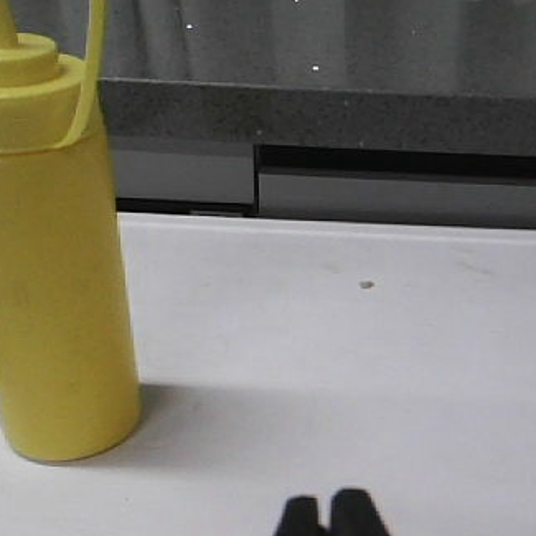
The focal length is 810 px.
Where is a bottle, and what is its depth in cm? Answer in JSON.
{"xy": [18, 139], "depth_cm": 28.0}
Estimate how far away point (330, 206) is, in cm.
58.7
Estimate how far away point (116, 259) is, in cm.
33.4
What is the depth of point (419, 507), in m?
0.343
